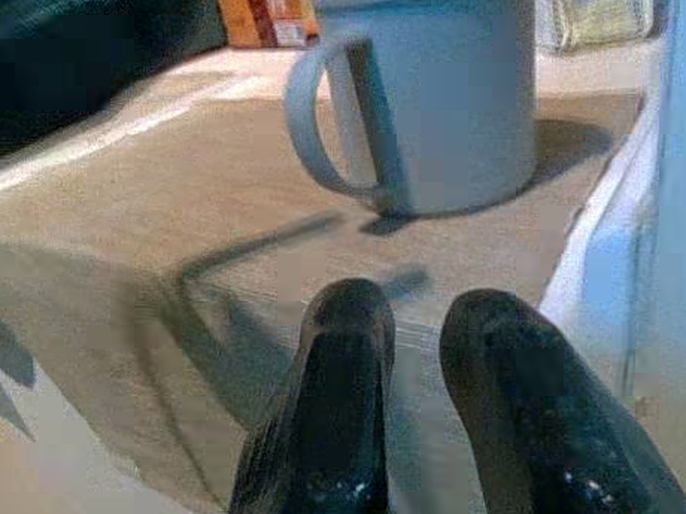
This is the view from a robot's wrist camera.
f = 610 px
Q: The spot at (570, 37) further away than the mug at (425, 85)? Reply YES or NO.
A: YES
